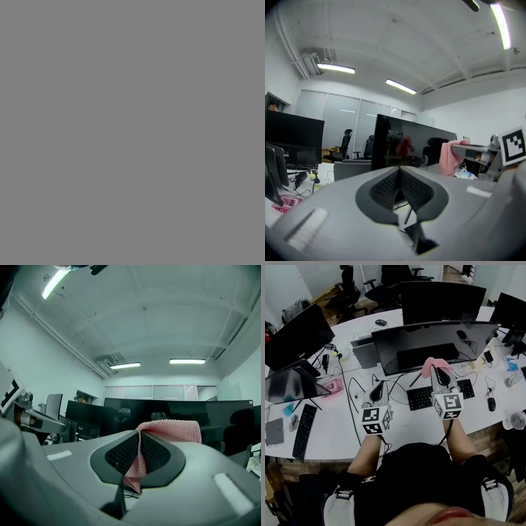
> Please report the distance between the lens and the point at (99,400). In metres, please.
3.70 m
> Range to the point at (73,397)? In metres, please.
2.59 m
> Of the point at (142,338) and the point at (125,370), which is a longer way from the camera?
The point at (125,370)
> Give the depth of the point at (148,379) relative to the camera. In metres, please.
3.04 m
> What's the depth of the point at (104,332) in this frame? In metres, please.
2.13 m
